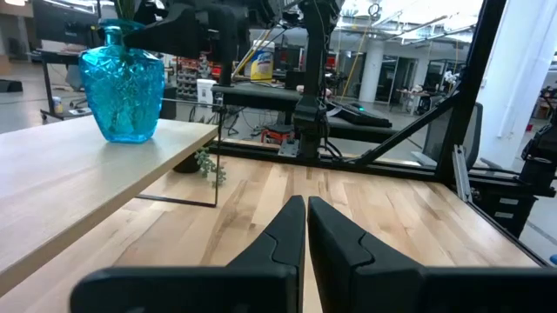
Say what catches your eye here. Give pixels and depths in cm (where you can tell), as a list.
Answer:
- blue glass vase (124, 83)
- short green spiky sprig (209, 165): 61.3 cm

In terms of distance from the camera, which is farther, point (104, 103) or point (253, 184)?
point (253, 184)

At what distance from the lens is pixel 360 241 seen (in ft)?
0.227

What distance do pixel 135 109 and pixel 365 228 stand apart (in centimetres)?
39.2

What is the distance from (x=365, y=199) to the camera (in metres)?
0.587

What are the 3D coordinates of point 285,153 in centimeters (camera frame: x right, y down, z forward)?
(1.1, -1.5, 75.8)

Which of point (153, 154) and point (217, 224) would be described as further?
point (217, 224)

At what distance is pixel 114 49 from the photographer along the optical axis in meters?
0.290

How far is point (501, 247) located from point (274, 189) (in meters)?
0.410

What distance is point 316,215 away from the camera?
8.8 cm

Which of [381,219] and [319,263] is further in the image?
[381,219]

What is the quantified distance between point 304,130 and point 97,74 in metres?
0.525

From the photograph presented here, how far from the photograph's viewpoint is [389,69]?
3.772 metres

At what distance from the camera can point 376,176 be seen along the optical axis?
724mm

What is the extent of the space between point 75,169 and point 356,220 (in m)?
0.421

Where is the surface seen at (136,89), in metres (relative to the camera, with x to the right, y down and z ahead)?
(-0.154, -0.073, 0.297)

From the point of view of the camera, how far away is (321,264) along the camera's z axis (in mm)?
82

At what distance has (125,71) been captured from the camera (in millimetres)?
289
